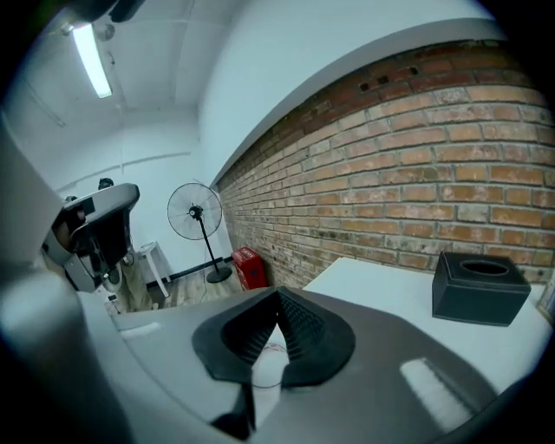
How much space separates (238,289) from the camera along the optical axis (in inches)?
62.58

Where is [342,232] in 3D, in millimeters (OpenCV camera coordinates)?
(314, 58, 576)

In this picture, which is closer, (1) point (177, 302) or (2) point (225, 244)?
(1) point (177, 302)

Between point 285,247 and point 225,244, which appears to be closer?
point 285,247

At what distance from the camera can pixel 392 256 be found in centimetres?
40.4

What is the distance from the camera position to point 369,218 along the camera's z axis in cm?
45.8

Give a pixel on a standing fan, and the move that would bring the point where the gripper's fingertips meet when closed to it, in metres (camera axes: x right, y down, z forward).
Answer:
(194, 212), offset (-1.204, -0.180, 1.647)

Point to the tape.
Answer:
(270, 362)

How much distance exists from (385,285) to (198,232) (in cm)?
217.6

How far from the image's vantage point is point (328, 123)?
0.484m

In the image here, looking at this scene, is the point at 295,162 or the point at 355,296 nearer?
the point at 355,296

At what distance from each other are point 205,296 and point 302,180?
6.058ft

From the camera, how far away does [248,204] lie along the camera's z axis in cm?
138.0

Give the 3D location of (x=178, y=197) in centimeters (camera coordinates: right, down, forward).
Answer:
(-141.0, -33.5, 160.7)

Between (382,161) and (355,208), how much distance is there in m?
0.215

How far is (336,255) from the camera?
637 millimetres

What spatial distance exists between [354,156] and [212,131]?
5.661 feet

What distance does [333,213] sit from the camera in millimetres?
597

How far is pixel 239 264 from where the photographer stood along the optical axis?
1.191m
